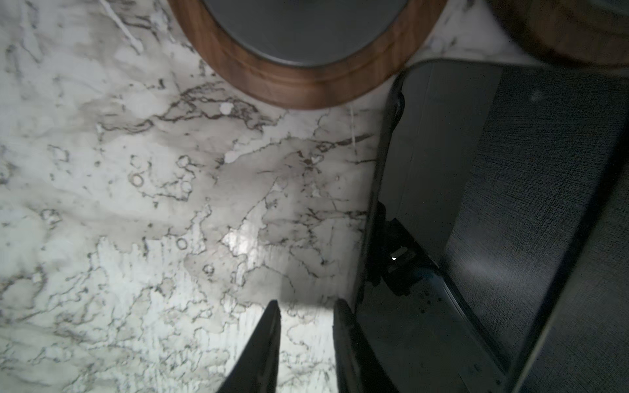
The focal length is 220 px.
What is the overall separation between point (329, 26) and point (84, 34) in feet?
0.29

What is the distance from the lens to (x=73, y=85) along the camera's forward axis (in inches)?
3.27

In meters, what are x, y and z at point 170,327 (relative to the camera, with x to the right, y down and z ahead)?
(-0.067, 0.064, 0.109)

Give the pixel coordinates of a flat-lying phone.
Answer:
[442, 221]

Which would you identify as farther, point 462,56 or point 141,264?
point 141,264

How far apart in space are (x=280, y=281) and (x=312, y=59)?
0.08 metres

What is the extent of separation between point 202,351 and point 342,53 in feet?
0.46

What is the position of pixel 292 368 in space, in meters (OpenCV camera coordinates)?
(-0.006, 0.086, 0.111)

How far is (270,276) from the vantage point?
3.90 inches

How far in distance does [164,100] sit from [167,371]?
0.13 metres

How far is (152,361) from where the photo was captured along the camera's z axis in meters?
0.12

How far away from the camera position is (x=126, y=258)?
10.0cm

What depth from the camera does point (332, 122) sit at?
0.269 feet

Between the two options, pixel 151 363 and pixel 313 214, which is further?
pixel 151 363

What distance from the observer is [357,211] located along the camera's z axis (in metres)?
0.09

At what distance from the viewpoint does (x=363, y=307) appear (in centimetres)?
9.4

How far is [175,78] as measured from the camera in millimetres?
81

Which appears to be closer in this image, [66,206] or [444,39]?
[444,39]
